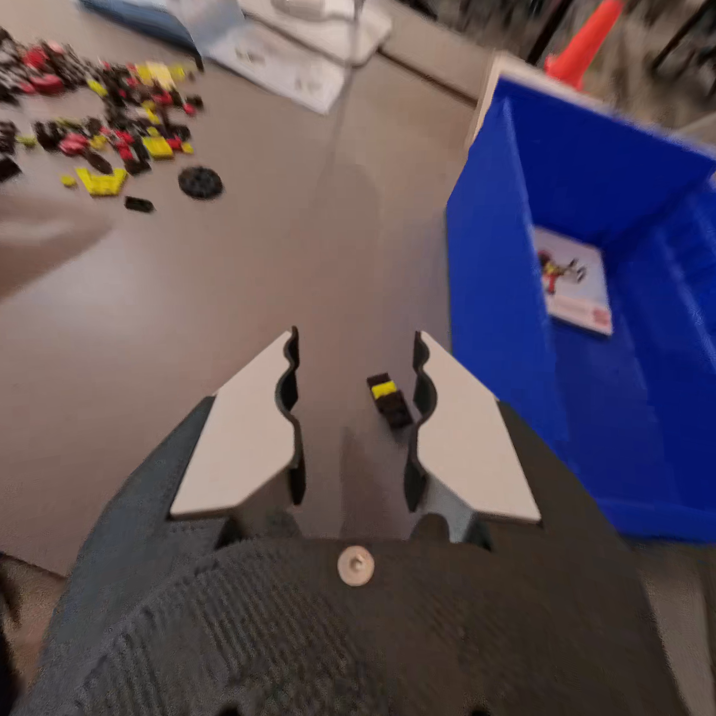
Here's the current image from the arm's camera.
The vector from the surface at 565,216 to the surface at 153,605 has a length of 39.5 centimetres.
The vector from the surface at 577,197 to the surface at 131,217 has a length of 38.3 centimetres.
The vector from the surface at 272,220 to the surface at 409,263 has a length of 12.1 centimetres.
